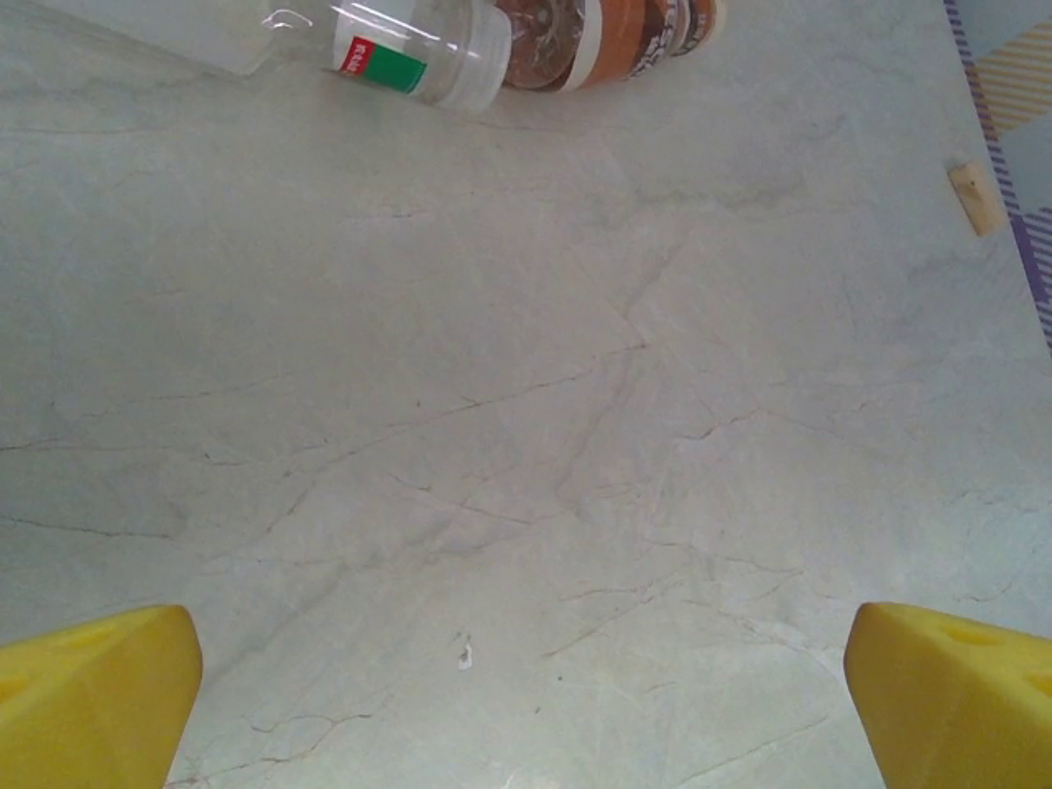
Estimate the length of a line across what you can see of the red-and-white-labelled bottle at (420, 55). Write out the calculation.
Physical span ≈ 8.4 cm
Edges: (295, 55), (508, 55)
Span in pixels = 508 − 295 = 213 px
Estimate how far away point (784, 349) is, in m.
0.362
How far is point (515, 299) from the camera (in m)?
0.274
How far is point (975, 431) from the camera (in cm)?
45.5
